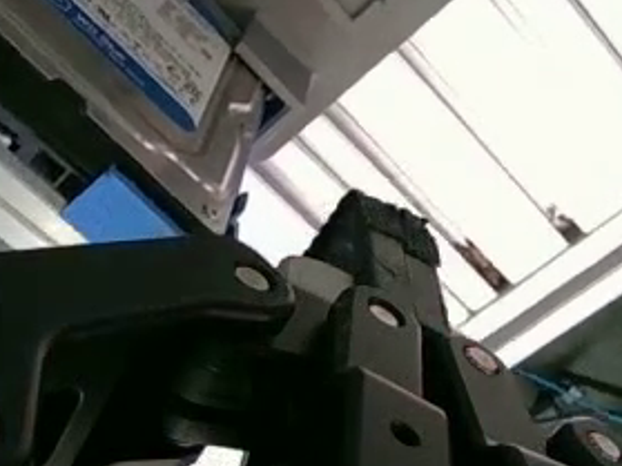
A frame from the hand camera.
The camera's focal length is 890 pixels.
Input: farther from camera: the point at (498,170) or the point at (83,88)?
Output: point at (498,170)
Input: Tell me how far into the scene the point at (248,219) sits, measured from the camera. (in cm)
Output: 40.0
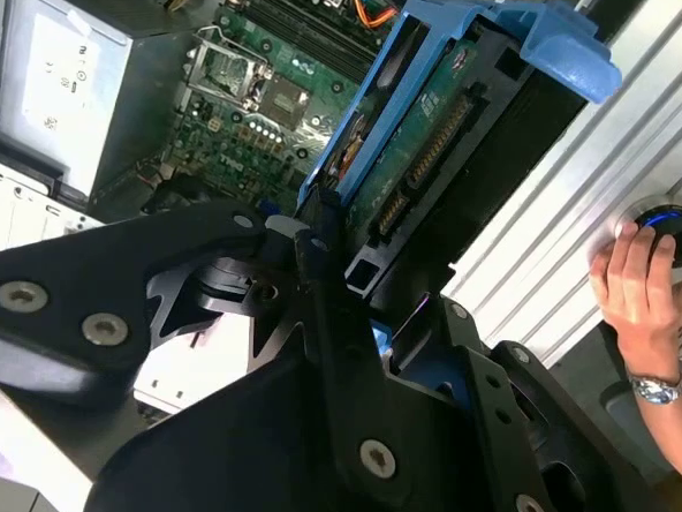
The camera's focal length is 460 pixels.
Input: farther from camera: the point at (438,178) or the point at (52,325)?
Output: point at (438,178)
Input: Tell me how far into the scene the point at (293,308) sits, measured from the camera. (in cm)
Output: 10.0
